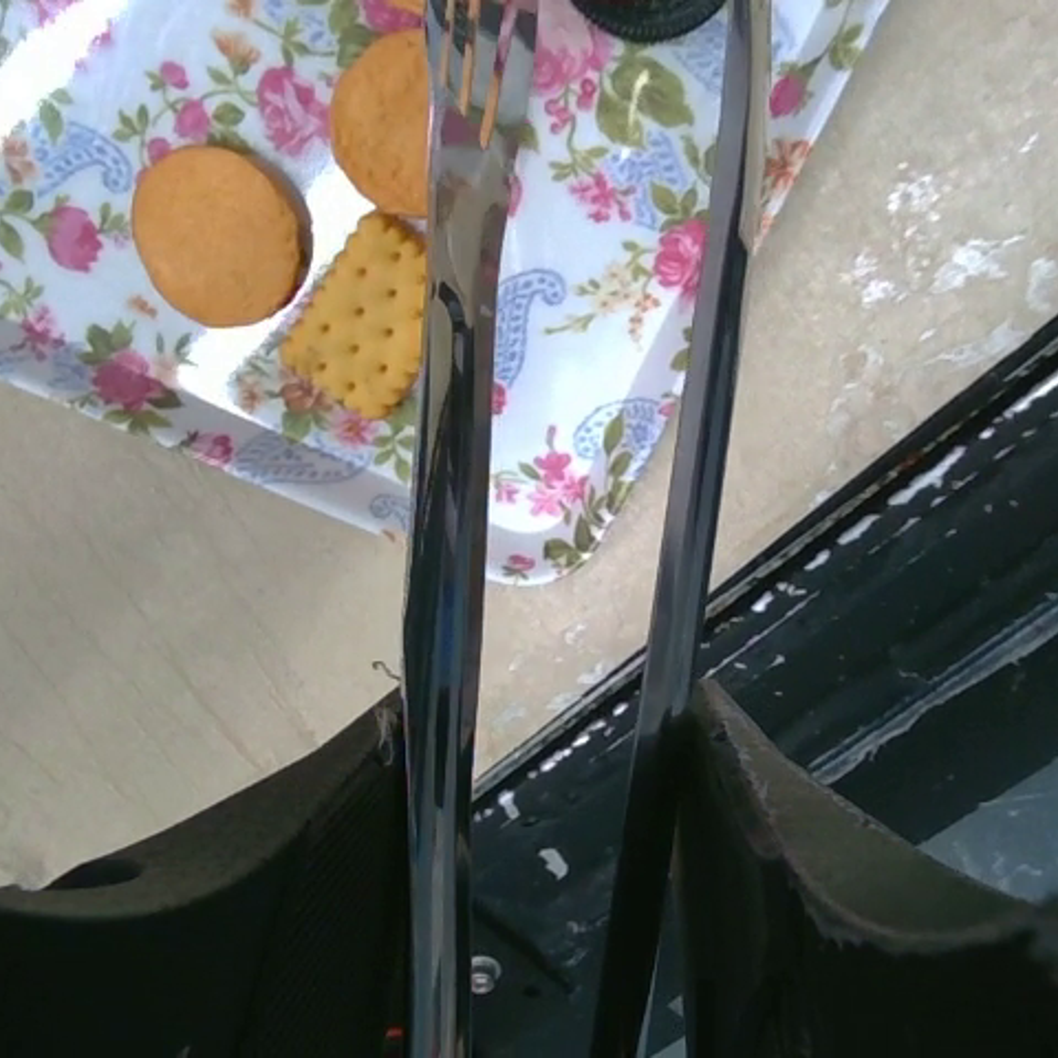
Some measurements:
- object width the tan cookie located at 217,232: 41 millimetres.
